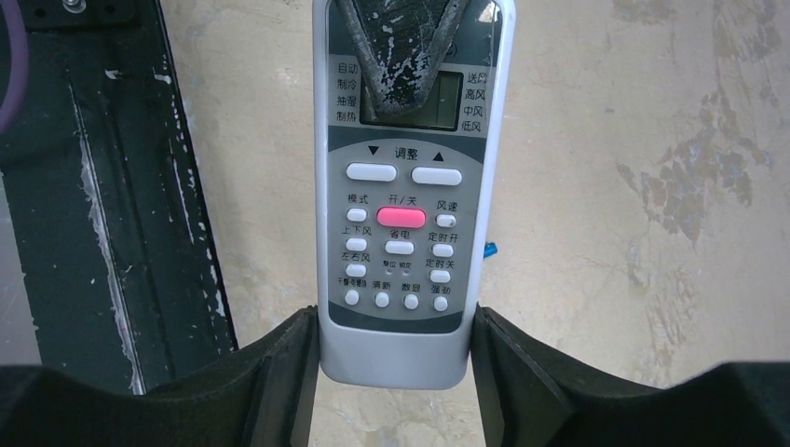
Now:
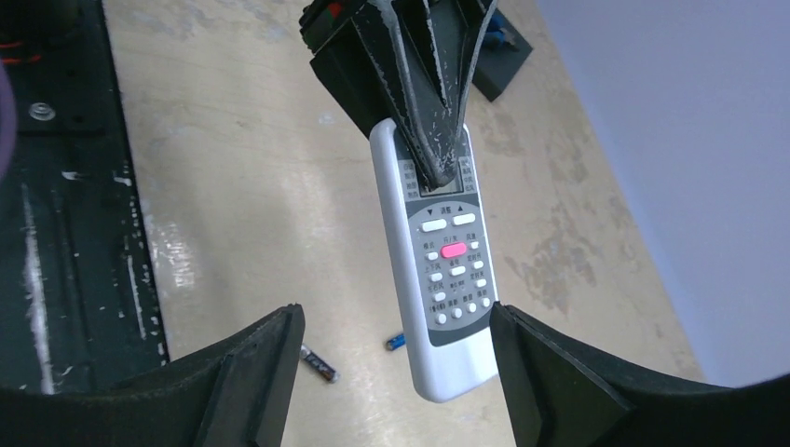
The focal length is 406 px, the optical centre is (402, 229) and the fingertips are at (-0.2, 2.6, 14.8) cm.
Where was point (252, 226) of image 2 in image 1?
[299, 127]
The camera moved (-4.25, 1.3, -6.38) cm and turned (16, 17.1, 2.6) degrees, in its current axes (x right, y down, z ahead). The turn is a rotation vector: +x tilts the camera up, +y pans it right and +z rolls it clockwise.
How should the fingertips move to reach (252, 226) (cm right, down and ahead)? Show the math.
Same point in image 1: (299, 127)
Lens distortion: small
Corrected for the turn = (299, 127) rotated by (-16, -17.1, -2.6) degrees = (157, 246)
Disparity in x = 157 - 252 = -95 px
Pixels from centre = 157 - 402 = -245 px
Depth = (focal length × move right - pixels from centre × move ahead) / disparity = (406 × (-4.25) - (-245) × (-6.38)) / (-95) = (-1725.5 - 1563.1) / (-95) = -3288.6 / (-95) = 34.6 cm
Right of the camera = (x - centre x) × depth / focal length = (252 - 402) × 34.6 / 406 = -12.8 cm
Down from the camera = (y - centre y) × depth / focal length = (226 - 229) × 34.6 / 406 = -0.3 cm
Offset = (right, down, depth) - fingertips = (-12.8, -0.3, 34.6) - (-0.2, 2.6, 14.8) = (-12.6, -2.9, 19.8) cm
Would the fingertips close on that exact spot? no
